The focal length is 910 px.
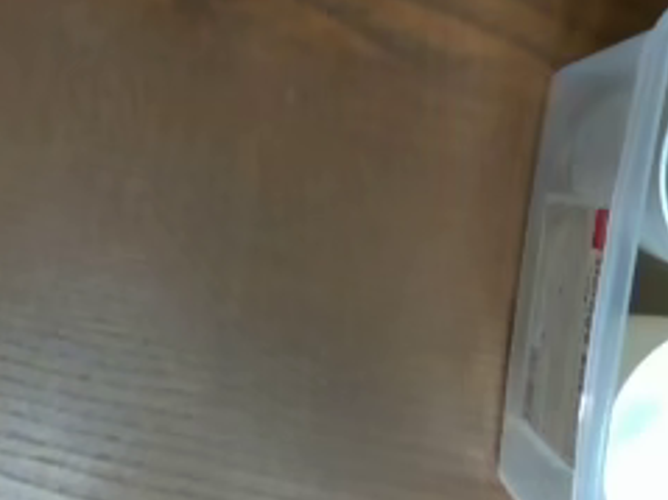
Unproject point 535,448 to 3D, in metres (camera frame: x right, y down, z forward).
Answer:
(0.066, 0.065, 0.295)

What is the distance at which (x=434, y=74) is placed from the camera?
330mm

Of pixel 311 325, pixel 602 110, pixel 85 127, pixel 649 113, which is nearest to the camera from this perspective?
pixel 649 113

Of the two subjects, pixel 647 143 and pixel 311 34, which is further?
pixel 311 34

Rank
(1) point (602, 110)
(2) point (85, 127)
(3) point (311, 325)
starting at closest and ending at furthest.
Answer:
(1) point (602, 110), (2) point (85, 127), (3) point (311, 325)

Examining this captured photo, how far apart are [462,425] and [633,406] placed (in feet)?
0.311

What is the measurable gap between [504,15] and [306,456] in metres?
0.177

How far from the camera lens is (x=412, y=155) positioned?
0.331 m

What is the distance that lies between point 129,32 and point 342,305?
120 millimetres

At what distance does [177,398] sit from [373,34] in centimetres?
14.7

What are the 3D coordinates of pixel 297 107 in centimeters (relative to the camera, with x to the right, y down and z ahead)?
(-1.3, -5.0, 32.3)

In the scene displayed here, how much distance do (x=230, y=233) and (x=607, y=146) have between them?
0.133m

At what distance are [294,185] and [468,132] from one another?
0.066 metres

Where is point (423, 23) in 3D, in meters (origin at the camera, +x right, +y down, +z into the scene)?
(0.032, -0.080, 0.327)

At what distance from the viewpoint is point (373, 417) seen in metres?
0.339

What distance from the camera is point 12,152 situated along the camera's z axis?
0.308 m

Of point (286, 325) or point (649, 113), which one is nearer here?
point (649, 113)

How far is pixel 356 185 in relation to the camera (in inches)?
12.96

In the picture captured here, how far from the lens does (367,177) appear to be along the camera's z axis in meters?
0.329

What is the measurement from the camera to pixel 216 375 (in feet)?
1.073

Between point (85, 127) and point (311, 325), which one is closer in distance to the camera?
point (85, 127)

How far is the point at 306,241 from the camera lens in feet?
1.076

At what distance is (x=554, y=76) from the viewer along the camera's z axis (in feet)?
1.093
